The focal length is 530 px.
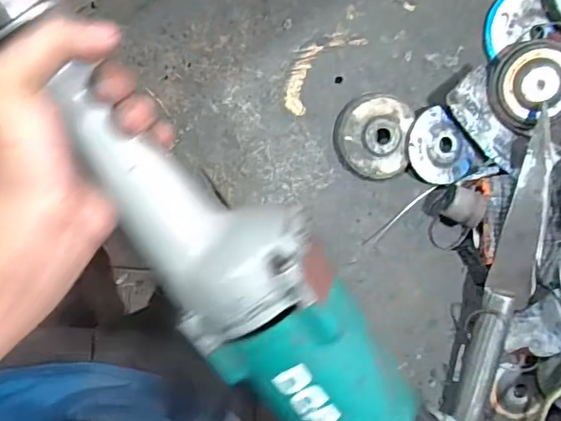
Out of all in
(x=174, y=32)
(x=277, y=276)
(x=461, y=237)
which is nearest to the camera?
(x=277, y=276)

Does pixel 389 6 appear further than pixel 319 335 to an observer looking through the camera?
Yes

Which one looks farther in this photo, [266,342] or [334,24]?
[334,24]

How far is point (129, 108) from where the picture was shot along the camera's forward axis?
267mm

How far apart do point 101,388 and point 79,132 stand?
280 mm

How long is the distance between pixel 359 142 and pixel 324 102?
5.2 cm

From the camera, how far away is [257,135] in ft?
1.668

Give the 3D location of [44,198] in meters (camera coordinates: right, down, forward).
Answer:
(-0.107, -0.006, 0.235)

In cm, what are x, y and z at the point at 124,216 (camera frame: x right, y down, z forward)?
(-8.3, 0.3, 27.5)

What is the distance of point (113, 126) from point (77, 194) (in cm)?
4.1

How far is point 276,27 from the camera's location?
500 mm

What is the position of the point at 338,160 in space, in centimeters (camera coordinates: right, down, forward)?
(5.6, -4.9, 52.1)

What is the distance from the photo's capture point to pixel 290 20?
0.500 meters

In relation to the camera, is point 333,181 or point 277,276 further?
point 333,181

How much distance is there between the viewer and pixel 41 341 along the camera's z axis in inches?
21.90

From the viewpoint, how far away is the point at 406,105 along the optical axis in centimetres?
51.6

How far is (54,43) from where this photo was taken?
0.753ft

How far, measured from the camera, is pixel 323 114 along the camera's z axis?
515 mm

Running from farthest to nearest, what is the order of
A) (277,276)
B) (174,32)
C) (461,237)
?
(461,237), (174,32), (277,276)

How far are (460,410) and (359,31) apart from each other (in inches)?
15.46

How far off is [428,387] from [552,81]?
328 mm

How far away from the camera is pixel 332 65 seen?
51.3 cm

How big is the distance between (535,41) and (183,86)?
1.118ft
